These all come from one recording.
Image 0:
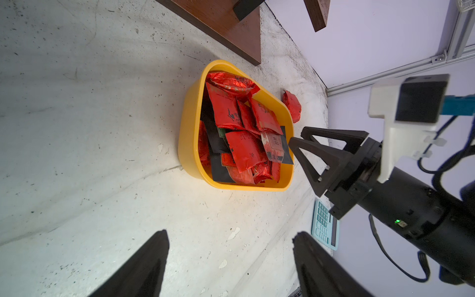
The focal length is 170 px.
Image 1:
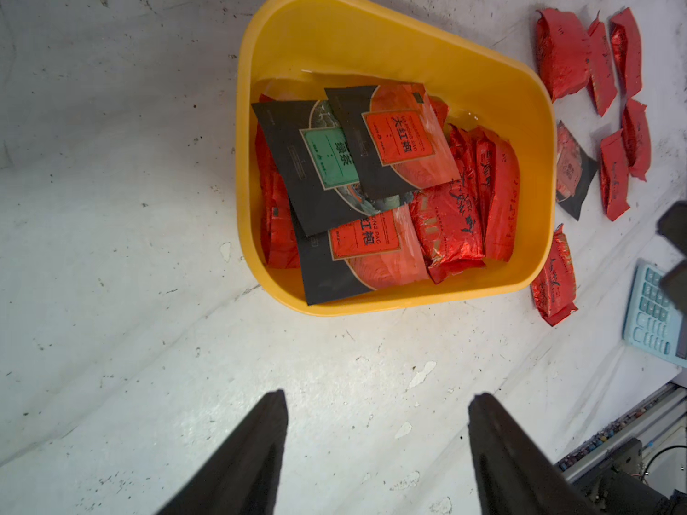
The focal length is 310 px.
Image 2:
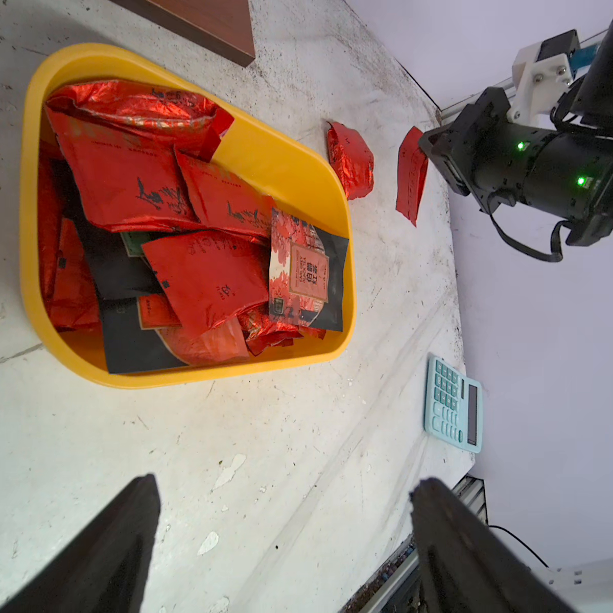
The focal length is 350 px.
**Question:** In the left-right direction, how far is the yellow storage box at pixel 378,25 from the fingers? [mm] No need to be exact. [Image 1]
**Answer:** 2 mm left

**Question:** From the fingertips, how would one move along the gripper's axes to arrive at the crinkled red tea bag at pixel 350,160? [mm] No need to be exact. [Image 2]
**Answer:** 72 mm right / 44 mm up / 377 mm forward

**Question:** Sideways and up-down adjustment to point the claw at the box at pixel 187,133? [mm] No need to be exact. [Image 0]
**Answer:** 54 mm left / 11 mm up

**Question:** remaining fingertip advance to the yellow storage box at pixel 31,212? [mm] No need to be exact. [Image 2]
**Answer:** 80 mm

